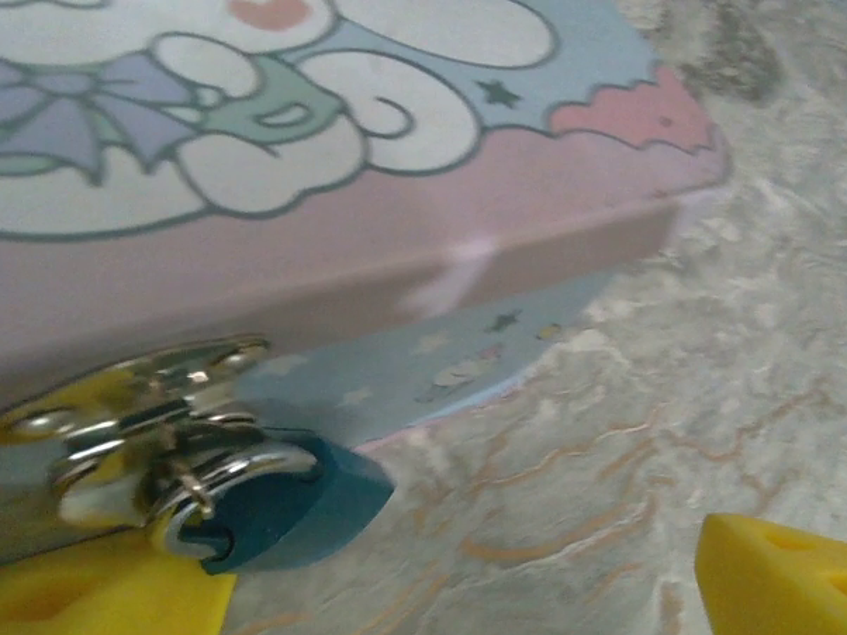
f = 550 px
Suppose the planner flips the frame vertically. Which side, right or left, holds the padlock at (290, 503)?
left
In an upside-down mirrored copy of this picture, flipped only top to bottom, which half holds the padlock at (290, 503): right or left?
left
